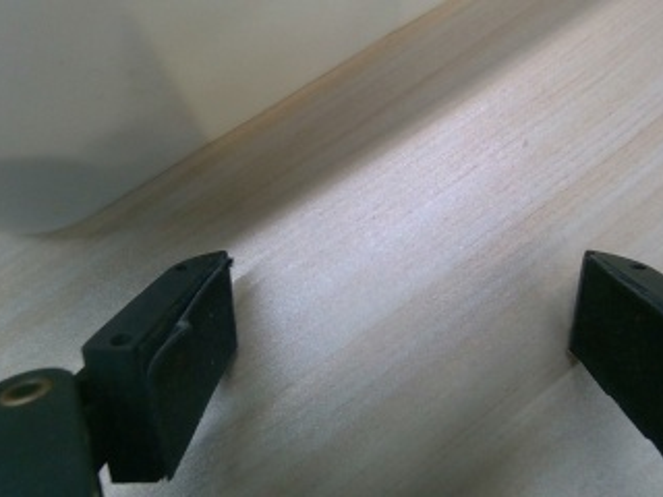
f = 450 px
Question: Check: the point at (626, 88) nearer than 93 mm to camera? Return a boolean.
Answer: false

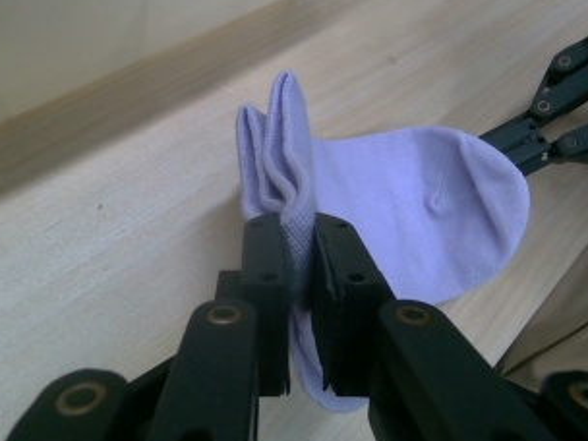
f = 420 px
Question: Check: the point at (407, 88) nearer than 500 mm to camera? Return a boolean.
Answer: true

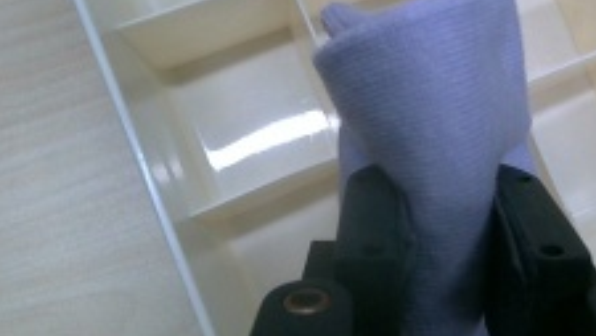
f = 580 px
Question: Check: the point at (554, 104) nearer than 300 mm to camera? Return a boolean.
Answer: true

